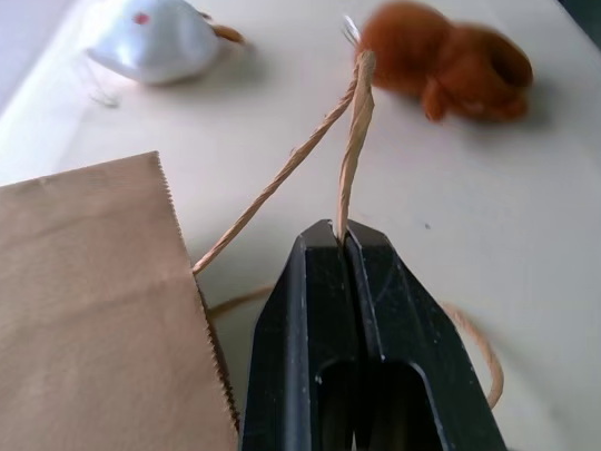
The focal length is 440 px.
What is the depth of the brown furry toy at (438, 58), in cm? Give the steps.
Physical size ≈ 4.5 cm
Edges: (423, 103), (452, 22)
Size in the image = sqrt((452 - 423)^2 + (103 - 22)^2) = 86 px
Depth = focal length * physical size / size in the image = 440 * 4.5 / 86 = 23.0 cm
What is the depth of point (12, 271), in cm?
14.5
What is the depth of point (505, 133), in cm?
24.7
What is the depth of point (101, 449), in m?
0.11
